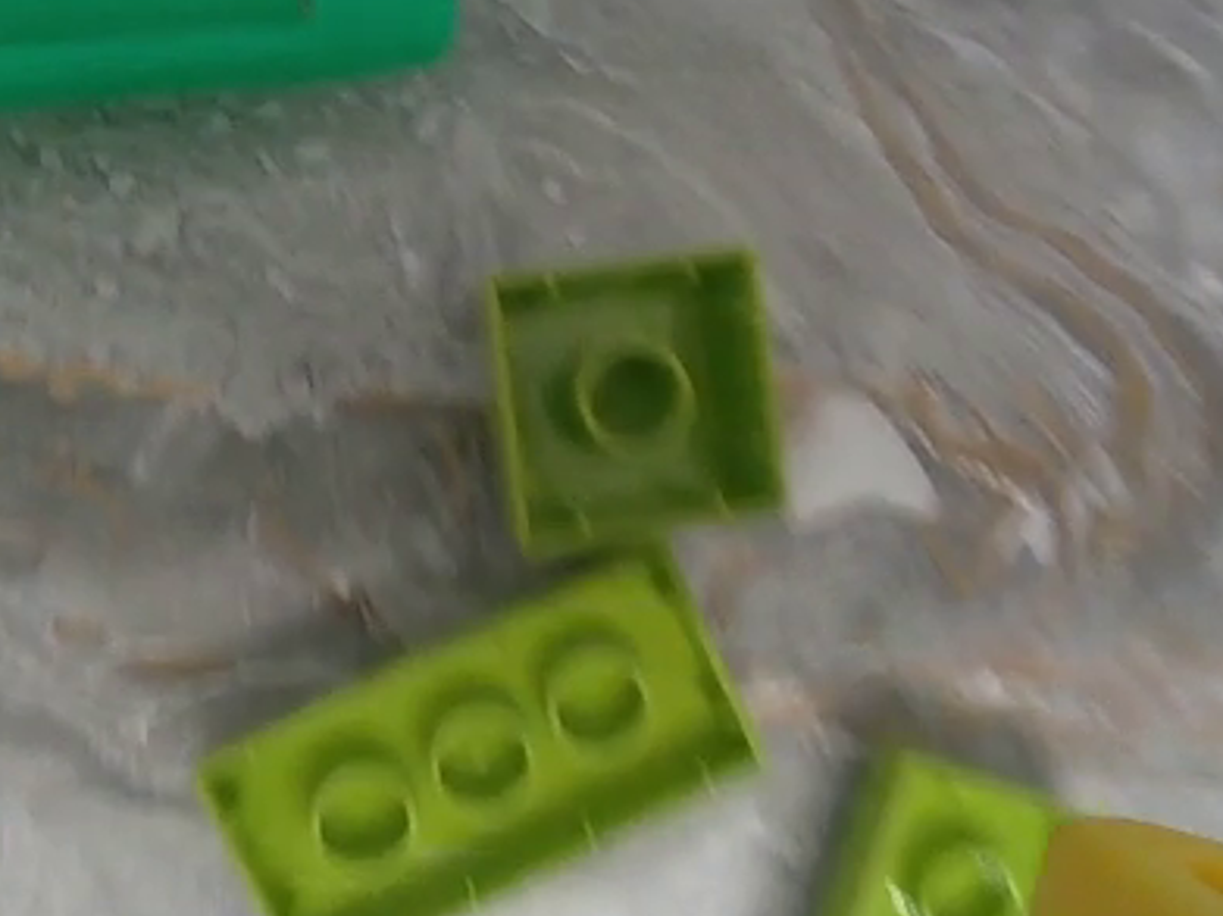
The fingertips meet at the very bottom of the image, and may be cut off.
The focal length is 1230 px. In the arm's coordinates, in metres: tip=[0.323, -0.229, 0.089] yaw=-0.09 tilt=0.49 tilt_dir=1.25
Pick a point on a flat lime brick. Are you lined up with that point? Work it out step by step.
Flat lime brick: at (480, 761)
Where the gripper would land: (450, 728)
Error right in the image ≈ 0.004 m
Error up in the image ≈ -0.005 m
Image right, in the arm's axes = (cos(yaw), sin(yaw)) = (cos(-0.09), sin(-0.09)) = (0.996, -0.090)
Image up, in the arm's axes = (-sin(yaw), cos(yaw)) = (0.090, 0.996)
Move = error right × image right + error up × image up = 0.004 × (0.996, -0.090) + (-0.005) × (0.090, 0.996) = (0.004, -0.005) m
Target = tip + move = (0.323, -0.229) + (0.004, -0.005) = (0.327, -0.234) m
Length of the move = √(0.004² + (-0.005)²) = 0.006 m
Lined up (within 0.02 m)? 0.006 < 0.02, so yes
